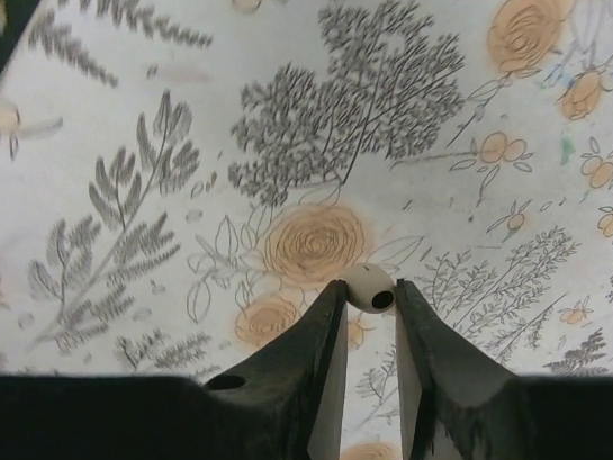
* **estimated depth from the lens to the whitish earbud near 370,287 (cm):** 14.7
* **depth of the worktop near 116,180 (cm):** 15.8
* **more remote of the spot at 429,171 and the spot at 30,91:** spot at 429,171
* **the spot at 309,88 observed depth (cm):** 15.2
